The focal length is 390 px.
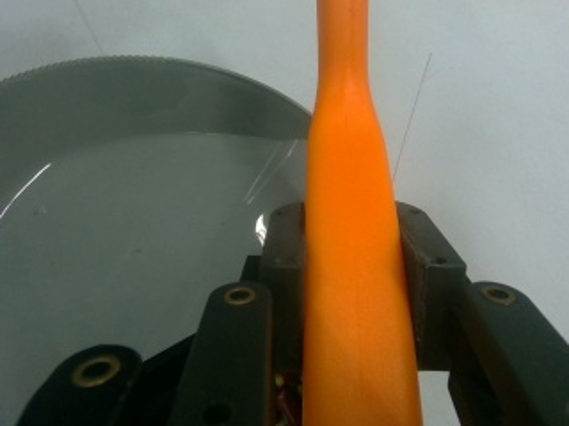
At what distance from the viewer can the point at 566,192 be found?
16.8cm

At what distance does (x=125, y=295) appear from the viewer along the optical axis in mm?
152

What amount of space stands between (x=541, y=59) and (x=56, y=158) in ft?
0.881

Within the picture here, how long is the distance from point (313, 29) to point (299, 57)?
28 millimetres

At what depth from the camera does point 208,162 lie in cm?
18.4

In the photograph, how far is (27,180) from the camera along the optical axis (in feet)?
0.598

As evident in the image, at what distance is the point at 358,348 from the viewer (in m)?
0.073

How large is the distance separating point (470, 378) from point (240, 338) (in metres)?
0.042

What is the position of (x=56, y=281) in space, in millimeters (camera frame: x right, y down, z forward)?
(-89, 27, 156)

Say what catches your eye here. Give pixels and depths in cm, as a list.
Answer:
- pan (114, 220): 16.9 cm
- orange handle (352, 178): 9.9 cm

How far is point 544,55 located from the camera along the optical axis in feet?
0.715

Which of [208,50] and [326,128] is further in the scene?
[208,50]

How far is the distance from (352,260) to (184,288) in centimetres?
8.8

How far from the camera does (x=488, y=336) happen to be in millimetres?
60

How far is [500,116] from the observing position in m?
0.194

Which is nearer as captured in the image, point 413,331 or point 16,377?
point 413,331

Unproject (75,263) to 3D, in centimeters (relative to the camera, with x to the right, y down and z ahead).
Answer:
(-8.3, 2.0, 16.0)

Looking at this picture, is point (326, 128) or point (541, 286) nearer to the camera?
point (326, 128)
